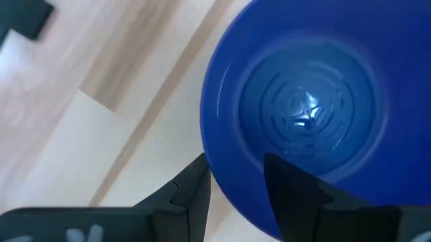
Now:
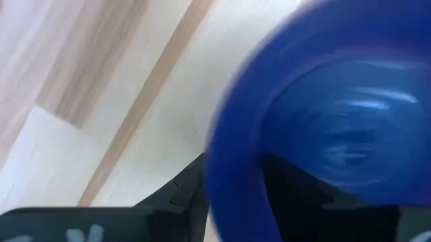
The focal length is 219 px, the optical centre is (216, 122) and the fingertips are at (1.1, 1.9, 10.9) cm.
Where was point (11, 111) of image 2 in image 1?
[58, 95]
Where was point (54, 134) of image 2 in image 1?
[92, 116]
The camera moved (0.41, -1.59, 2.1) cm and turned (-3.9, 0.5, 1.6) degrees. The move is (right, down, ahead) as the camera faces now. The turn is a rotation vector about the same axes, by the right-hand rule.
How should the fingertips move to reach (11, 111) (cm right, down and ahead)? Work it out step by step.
In image 1: (58, 95)
Lens distortion: small
Without the rotation = (58, 95) rotated by (3.9, -0.5, -1.6) degrees = (53, 84)
Parallax in x = 53 - 11 = 42 px
Pixels from centre = 53 - 216 = -163 px
Depth = (focal length * move right - pixels from centre * move ahead) / parallax = (219 * 0.41 - (-163) * 2.1) / 42 = (89.79 - (-342.3)) / 42 = 432.09 / 42 = 10.3 cm
Right of the camera ≈ -9.8 cm
Down from the camera ≈ -0.5 cm
From the fingertips = (right, down, depth) - fingertips = (-9.8, -0.5, 10.3) - (1.1, 1.9, 10.9) = (-10.9, -2.4, -0.6) cm
Is that point where the fingertips would close? no
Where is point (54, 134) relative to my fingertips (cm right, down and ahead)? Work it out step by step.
In image 1: (92, 116)
Lens distortion: small
Without the rotation = (92, 116) rotated by (3.9, -0.5, -1.6) degrees = (89, 104)
Parallax in x = 89 - 54 = 35 px
Pixels from centre = 89 - 216 = -127 px
Depth = (focal length * move right - pixels from centre * move ahead) / parallax = (219 * 0.41 - (-127) * 2.1) / 35 = (89.79 - (-266.7)) / 35 = 356.49 / 35 = 10.2 cm
Right of the camera ≈ -7.7 cm
Down from the camera ≈ 0.6 cm
From the fingertips = (right, down, depth) - fingertips = (-7.7, 0.6, 10.2) - (1.1, 1.9, 10.9) = (-8.8, -1.3, -0.7) cm
Is that point where the fingertips would close? no
